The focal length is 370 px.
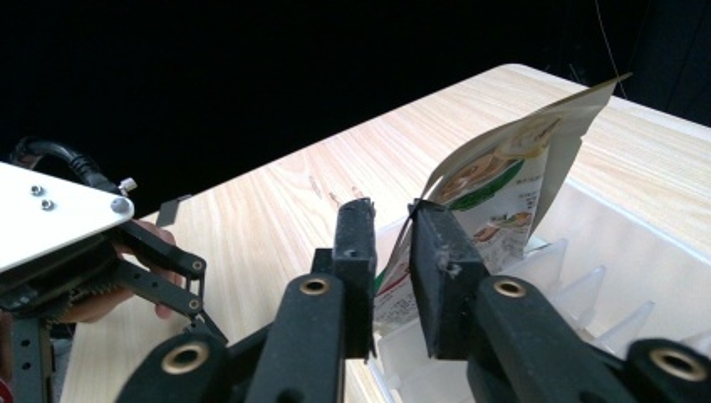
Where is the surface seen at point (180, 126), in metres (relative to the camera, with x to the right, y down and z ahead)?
(-0.359, -0.153, 0.745)

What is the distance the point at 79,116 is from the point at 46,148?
2.046 ft

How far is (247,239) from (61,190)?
0.22 meters

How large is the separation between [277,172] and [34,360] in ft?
1.00

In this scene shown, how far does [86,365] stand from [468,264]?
0.35m

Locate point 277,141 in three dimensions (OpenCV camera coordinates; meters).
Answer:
(-0.182, -0.140, 0.856)

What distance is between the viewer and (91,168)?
0.572ft

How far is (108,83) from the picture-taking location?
0.66 metres

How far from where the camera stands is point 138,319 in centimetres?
31.8

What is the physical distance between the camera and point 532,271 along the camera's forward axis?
20.9 centimetres

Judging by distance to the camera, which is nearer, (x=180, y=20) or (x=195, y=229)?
(x=195, y=229)

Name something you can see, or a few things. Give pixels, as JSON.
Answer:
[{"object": "printed pouch", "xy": [495, 188]}, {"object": "clear plastic bin", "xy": [621, 252]}]

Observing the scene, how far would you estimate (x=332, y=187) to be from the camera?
0.40m

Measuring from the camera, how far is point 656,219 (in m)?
0.28

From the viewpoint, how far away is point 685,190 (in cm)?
29.4

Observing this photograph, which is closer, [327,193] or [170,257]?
[170,257]

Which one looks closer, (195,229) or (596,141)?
(596,141)

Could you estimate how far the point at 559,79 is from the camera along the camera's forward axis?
1.527 feet
